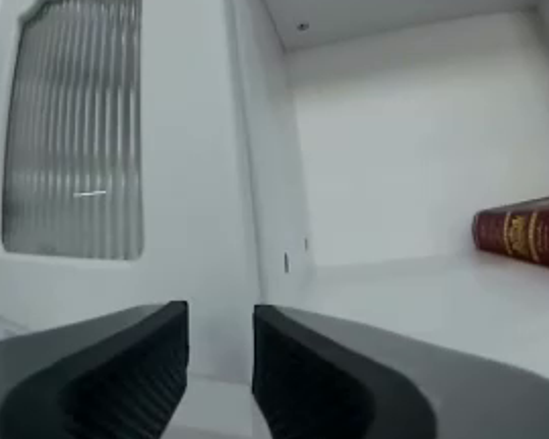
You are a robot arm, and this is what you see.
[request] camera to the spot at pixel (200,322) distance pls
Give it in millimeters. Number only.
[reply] 147
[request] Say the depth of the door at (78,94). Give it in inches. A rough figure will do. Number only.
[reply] 7
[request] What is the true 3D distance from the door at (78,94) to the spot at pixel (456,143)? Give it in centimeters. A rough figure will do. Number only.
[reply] 40
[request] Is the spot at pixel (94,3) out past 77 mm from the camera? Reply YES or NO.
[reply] YES
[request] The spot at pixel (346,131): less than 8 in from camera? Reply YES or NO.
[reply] NO
